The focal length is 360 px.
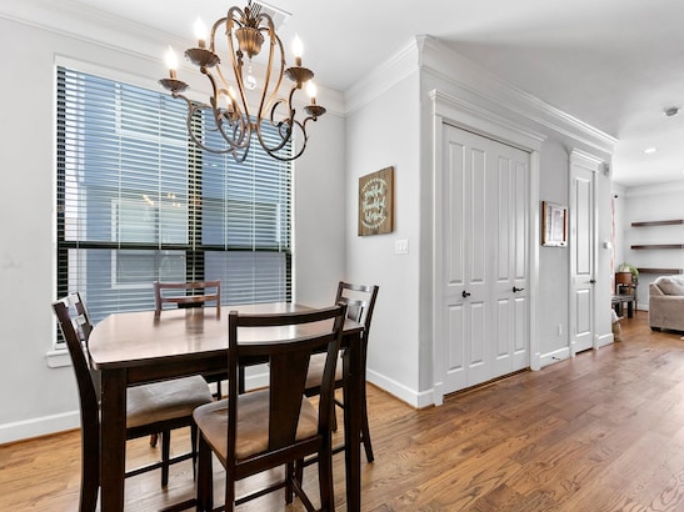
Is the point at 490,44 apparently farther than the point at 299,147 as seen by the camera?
No

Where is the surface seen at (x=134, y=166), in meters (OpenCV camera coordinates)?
(-1.53, -0.66, 2.71)

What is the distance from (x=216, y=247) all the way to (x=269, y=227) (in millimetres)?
498

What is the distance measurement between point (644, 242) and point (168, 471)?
9.58 m

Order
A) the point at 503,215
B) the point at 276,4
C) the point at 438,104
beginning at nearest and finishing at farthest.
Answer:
the point at 276,4 < the point at 438,104 < the point at 503,215

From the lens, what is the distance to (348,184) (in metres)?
3.52

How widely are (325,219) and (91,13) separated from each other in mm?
2209

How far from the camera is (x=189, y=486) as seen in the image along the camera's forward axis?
5.94 feet

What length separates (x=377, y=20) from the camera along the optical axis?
2.44m

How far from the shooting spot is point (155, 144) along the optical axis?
9.15ft

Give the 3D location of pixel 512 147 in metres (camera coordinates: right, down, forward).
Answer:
(1.62, -1.03, 3.30)

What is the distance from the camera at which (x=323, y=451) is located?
1387 mm

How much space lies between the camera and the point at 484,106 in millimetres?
3083

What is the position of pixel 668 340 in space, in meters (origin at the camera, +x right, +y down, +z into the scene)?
(4.55, 1.17, 4.71)

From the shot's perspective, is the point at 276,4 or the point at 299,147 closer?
the point at 276,4

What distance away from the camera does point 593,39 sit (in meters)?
2.53

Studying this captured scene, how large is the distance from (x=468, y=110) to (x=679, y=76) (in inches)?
76.0

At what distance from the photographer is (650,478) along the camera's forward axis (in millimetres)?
1763

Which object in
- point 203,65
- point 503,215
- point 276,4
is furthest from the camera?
point 503,215

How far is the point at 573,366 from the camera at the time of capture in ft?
11.8

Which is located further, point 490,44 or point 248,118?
point 490,44

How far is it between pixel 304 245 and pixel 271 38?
1870 mm

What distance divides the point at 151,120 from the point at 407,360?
270cm
